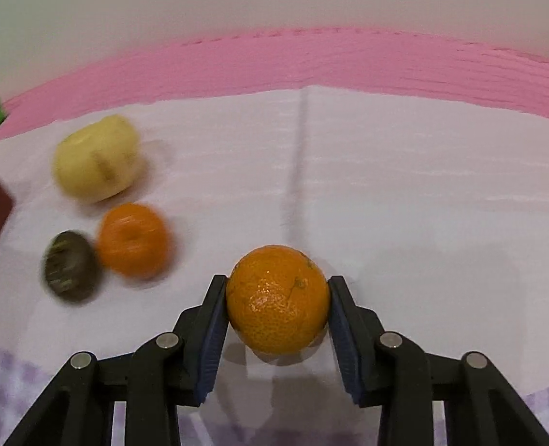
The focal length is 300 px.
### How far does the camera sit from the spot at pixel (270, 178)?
18.6 centimeters.

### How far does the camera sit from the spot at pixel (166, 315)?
14.0 centimeters.

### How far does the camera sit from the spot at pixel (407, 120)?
21.0 centimeters.

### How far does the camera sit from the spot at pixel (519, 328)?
11.1 centimeters.

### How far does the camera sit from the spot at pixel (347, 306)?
9.7 centimeters.

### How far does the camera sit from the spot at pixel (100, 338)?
13.3 centimeters.

